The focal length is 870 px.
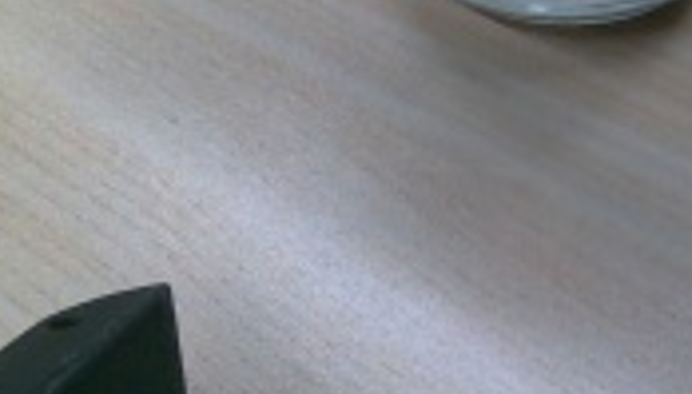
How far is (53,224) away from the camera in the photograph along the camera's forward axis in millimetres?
106

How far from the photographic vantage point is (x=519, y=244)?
94 millimetres

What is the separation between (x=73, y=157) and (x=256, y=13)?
0.029 m

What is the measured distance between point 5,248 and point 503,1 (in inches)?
2.48

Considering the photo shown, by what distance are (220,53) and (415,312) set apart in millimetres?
44

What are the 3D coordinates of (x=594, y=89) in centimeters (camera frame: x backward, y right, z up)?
(-10.3, 3.0, 1.3)

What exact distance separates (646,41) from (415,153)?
33 millimetres

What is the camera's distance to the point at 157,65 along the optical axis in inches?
4.58

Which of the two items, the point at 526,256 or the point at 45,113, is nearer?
the point at 526,256

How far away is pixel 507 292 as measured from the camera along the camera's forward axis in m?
0.092

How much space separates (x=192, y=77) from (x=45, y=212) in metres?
0.024

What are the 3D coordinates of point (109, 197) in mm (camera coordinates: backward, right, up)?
(-107, -26, 0)

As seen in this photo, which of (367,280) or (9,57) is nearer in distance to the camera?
(367,280)

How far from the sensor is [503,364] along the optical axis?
88 mm

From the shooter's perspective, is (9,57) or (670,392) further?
(9,57)

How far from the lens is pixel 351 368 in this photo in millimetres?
91

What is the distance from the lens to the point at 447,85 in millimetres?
108

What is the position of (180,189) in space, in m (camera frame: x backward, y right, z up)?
(-0.106, -0.018, 0.001)

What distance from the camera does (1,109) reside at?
117 millimetres

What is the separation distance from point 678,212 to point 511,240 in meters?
0.019

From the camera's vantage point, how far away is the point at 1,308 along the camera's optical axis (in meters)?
0.102
